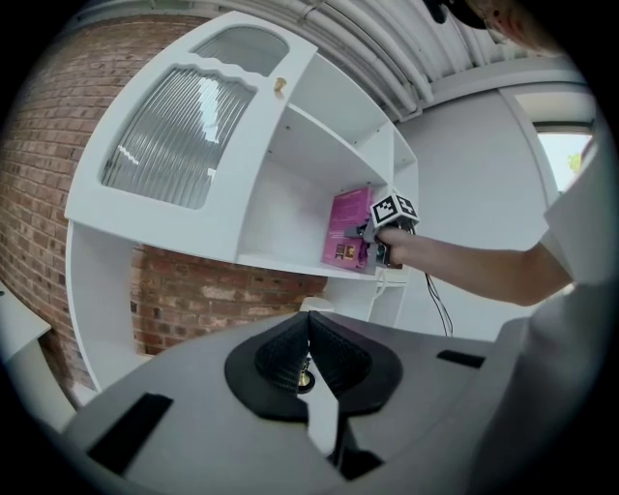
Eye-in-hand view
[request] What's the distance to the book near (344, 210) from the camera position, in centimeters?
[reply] 53.3
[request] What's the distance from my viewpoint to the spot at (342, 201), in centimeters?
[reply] 55.5
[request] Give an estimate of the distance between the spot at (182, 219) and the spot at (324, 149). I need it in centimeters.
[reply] 36.1
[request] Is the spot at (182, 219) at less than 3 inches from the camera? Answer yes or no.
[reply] no
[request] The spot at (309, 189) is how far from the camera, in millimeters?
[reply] 546
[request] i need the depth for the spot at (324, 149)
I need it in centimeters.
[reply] 34.8
